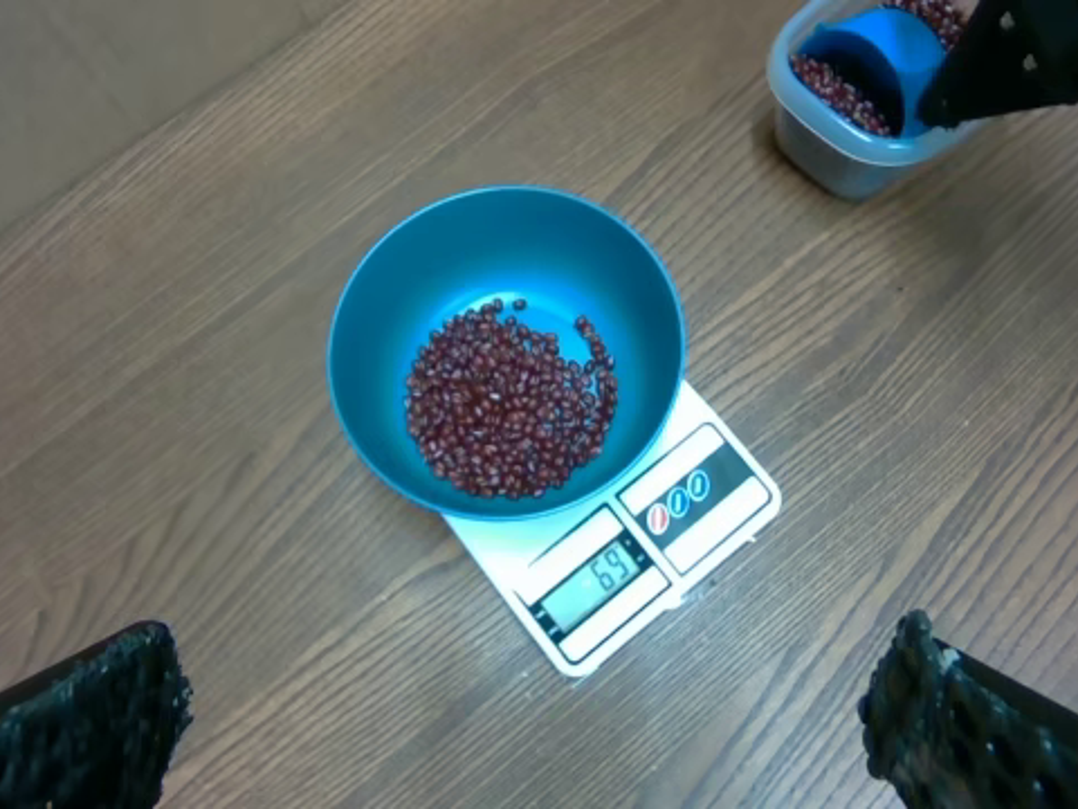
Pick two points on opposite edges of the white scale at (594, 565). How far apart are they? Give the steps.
Physical size ~ 15.2 cm
Opposite edges: (508, 602), (733, 434)
Size in the image = sqrt((733 - 508)**2 + (602 - 434)**2) = 281 px
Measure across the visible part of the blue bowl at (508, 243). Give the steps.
Physical size ~ 16.7 cm
Opposite edges: (329, 352), (683, 352)
Size in the image = 683 - 329 = 354 px
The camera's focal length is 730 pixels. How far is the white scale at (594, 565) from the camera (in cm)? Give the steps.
Distance from the camera = focal length * physical size / size in the image = 730 * 15.2 / 281 = 39.5 cm
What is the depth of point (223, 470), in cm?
43.6
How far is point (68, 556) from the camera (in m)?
0.42
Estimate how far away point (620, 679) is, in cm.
38.4
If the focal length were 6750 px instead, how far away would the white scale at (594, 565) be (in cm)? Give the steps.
Distance from the camera = focal length * physical size / size in the image = 6750 * 15.2 / 281 = 365.1 cm
